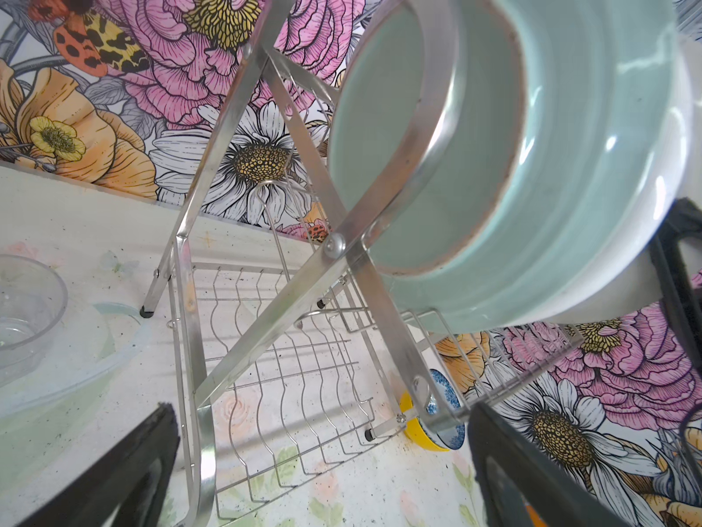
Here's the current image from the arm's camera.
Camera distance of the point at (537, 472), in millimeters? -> ~74 millimeters.
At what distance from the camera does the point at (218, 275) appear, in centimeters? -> ~47.2 centimeters.
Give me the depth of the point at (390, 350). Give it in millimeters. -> ~117 millimeters.
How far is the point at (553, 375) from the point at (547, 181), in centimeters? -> ~72.8 centimeters.
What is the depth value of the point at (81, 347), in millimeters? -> ~299 millimeters.
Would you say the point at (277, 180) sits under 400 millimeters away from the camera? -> Nope.
